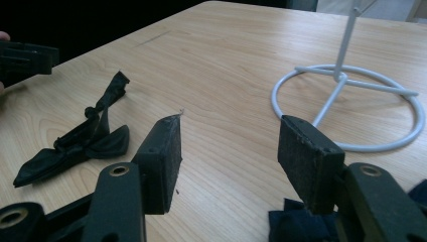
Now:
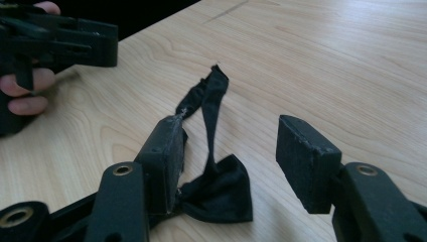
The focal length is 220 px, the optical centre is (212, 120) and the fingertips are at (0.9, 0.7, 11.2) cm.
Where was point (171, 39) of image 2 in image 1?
[105, 59]
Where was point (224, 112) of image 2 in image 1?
[128, 103]
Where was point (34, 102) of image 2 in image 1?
out of view
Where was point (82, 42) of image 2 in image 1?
[23, 57]
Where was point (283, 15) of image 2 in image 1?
[189, 41]
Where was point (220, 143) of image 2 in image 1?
[120, 119]
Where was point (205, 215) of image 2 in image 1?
[100, 155]
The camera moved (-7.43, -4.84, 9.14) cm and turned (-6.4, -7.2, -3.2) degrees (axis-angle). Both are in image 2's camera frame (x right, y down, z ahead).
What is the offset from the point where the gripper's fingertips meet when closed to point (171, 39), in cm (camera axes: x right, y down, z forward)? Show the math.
In image 1: (105, 59)
Lens distortion: small
Without the rotation = (105, 59) rotated by (6.4, 7.2, 3.2) degrees = (138, 30)
Shift in x = 138 - 171 = -33 px
Pixels from centre = 138 - 212 = -74 px
Depth = (focal length * move right - pixels from centre * move ahead) / shift = (220 * (-7.43) - (-74) * 9.14) / (-33) = (-1634.6 - (-676.36)) / (-33) = -958.24 / (-33) = 29.0 cm
Right of the camera = (x - centre x) * depth / focal length = (171 - 212) * 29.0 / 220 = -5.4 cm
Down from the camera = (y - centre y) * depth / focal length = (39 - 120) * 29.0 / 220 = -10.7 cm
From the fingertips = (right, down, depth) - fingertips = (-5.4, -10.7, 29.0) - (0.9, 0.7, 11.2) = (-6.3, -11.4, 17.8) cm
Is that point where the fingertips would close? no
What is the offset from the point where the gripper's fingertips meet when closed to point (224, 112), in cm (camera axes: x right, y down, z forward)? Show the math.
In image 1: (128, 103)
Lens distortion: small
Without the rotation = (128, 103) rotated by (6.4, 7.2, 3.2) degrees = (159, 75)
Shift in x = 159 - 224 = -65 px
Pixels from centre = 159 - 212 = -53 px
Depth = (focal length * move right - pixels from centre * move ahead) / shift = (220 * (-7.43) - (-53) * 9.14) / (-65) = (-1634.6 - (-484.42)) / (-65) = -1150.18 / (-65) = 17.7 cm
Right of the camera = (x - centre x) * depth / focal length = (224 - 212) * 17.7 / 220 = 1.0 cm
Down from the camera = (y - centre y) * depth / focal length = (112 - 120) * 17.7 / 220 = -0.6 cm
From the fingertips = (right, down, depth) - fingertips = (1.0, -0.6, 17.7) - (0.9, 0.7, 11.2) = (0.1, -1.3, 6.5) cm
Is that point where the fingertips would close? no
